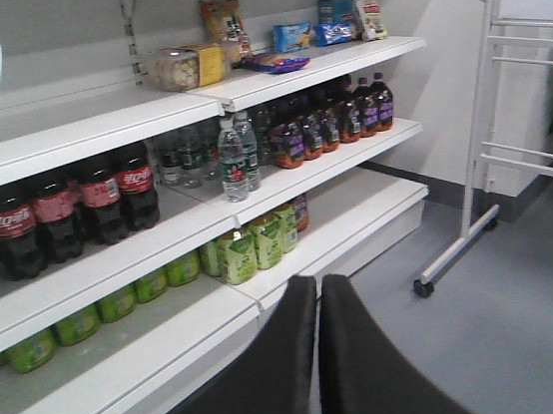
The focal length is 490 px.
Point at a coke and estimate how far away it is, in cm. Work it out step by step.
Position in the image: (134, 176)
Endpoints: (120, 189), (153, 182)
Size in pixels = √((153 − 120)² + (189 − 182)²) = 34 px
Real size ≈ 7.5 cm
Depth = focal length × real size ÷ size in pixels = 490 × 7.5 ÷ 34 = 108.1 cm
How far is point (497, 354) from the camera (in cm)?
133.2
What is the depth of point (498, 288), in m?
1.581
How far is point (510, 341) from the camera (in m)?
1.371
